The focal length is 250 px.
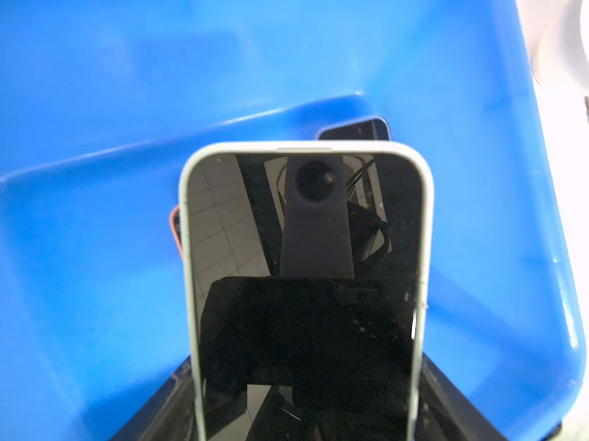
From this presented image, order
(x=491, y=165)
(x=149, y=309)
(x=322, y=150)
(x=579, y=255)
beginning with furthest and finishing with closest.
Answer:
(x=579, y=255), (x=149, y=309), (x=491, y=165), (x=322, y=150)

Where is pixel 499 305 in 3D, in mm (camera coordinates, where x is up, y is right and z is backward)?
(-66, 169, -203)

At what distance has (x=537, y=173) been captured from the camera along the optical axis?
15.8 cm

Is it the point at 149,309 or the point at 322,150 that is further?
the point at 149,309

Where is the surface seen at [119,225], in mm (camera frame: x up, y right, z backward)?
(-4, -139, -199)

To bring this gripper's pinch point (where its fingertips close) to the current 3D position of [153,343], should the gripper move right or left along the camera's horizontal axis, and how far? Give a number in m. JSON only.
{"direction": "left", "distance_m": 0.119}

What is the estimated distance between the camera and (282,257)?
0.088 meters

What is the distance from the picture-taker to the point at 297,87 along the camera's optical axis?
217 mm

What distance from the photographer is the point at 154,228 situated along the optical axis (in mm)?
206

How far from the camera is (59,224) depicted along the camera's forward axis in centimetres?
18.7

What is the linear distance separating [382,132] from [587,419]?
1.868 feet

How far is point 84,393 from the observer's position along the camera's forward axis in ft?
0.636

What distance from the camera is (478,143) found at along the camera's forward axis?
0.590 feet

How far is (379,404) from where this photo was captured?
0.086 m

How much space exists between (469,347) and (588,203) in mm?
375

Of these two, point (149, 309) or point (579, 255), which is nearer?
point (149, 309)

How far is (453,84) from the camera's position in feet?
0.595

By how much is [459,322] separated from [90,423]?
12.93 inches

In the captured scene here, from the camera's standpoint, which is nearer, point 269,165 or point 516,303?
point 269,165

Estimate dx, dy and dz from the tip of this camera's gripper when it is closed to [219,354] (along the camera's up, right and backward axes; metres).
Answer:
(0.006, -0.027, 0.008)

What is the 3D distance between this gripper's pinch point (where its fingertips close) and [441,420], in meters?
0.048

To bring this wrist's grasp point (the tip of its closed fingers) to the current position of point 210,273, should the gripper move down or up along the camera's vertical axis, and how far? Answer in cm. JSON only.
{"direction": "up", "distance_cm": 3.3}

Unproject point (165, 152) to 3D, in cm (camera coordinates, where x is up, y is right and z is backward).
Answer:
(5.3, -10.7, -20.7)

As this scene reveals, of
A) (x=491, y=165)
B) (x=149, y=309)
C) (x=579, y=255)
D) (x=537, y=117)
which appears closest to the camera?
(x=537, y=117)

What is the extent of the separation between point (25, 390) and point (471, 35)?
391 millimetres

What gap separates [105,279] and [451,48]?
0.306m

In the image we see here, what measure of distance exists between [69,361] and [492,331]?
0.346m
